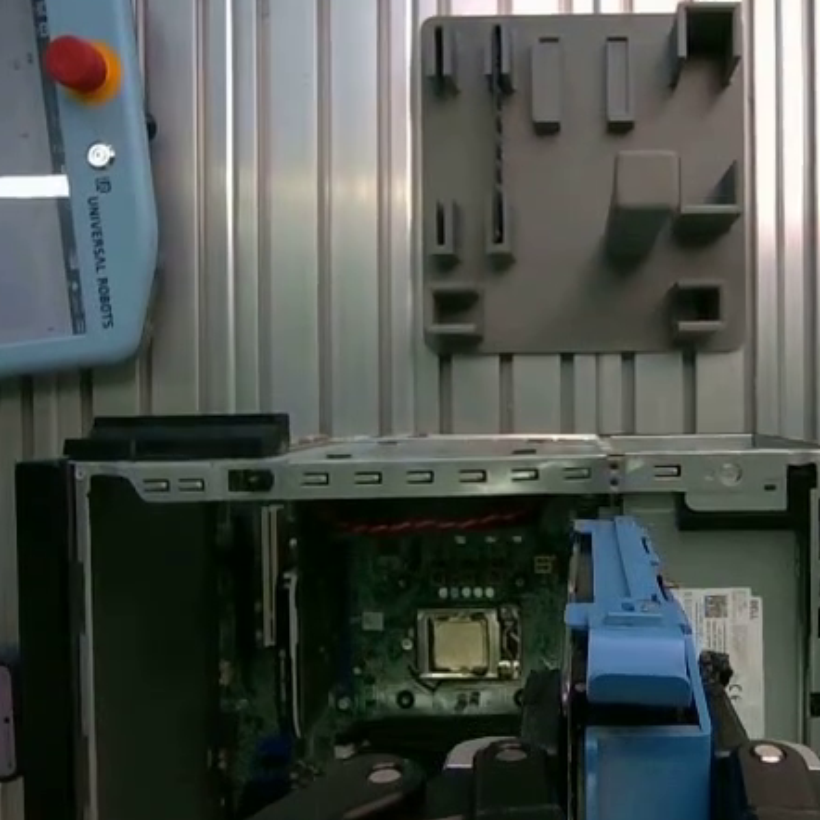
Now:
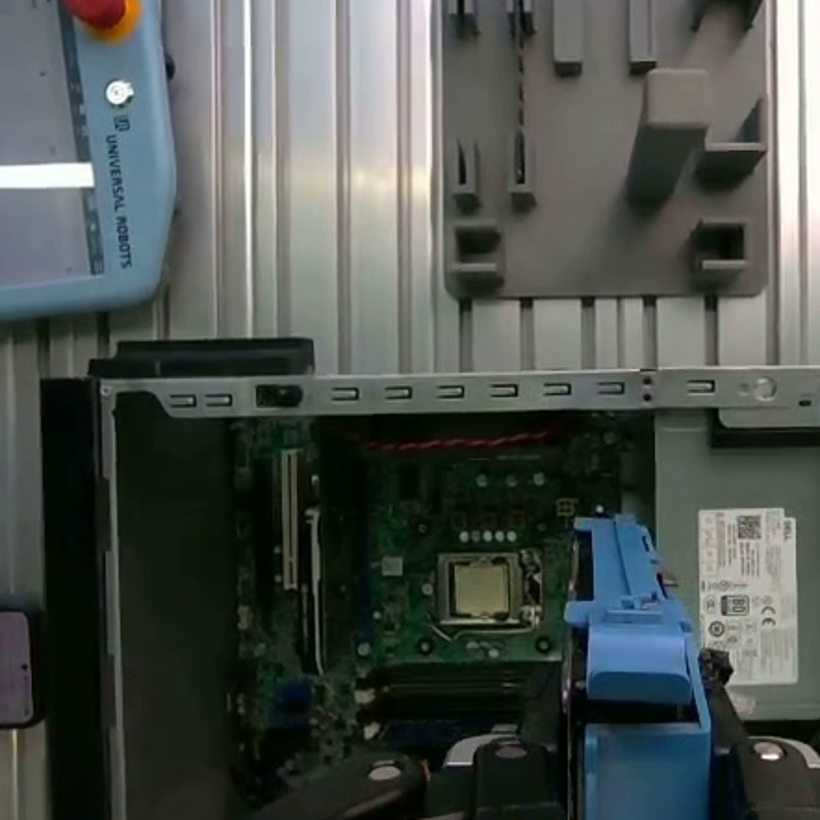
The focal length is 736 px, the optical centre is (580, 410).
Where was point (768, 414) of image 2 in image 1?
[734, 498]
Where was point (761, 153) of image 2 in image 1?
[737, 214]
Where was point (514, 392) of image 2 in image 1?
[483, 477]
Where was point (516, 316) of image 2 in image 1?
[496, 371]
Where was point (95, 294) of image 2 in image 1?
[78, 352]
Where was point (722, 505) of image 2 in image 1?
[690, 584]
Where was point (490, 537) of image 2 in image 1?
[469, 593]
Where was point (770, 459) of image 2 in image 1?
[737, 539]
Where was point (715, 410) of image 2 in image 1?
[681, 494]
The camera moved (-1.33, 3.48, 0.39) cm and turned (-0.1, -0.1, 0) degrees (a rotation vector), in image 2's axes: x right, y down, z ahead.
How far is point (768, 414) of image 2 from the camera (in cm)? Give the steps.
Same point in image 1: (734, 498)
Lens distortion: small
Corrected for the turn = (734, 498) rotated by (0.1, 0.1, 0) degrees = (735, 497)
Parallax in y = 497 − 414 = 83 px
Pixels from centre = 497 − 410 = 87 px
Depth = (focal length × move down − pixels from centre × move ahead) ÷ parallax = (736 × 3.48 − 87 × 0.39) ÷ 83 = (2561.28 − 33.93) ÷ 83 = 2527.35 ÷ 83 = 30.4 cm
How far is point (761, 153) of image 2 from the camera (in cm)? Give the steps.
Same point in image 1: (737, 214)
Lens distortion: small
Corrected for the turn = (737, 214) rotated by (0.1, 0.1, 0) degrees = (738, 213)
Parallax in y = 213 − 153 = 60 px
Pixels from centre = 213 − 410 = -197 px
Depth = (focal length × move down − pixels from centre × move ahead) ÷ parallax = (736 × 3.48 − (-197) × 0.39) ÷ 60 = (2561.28 − (-76.83)) ÷ 60 = 2638.11 ÷ 60 = 44.0 cm
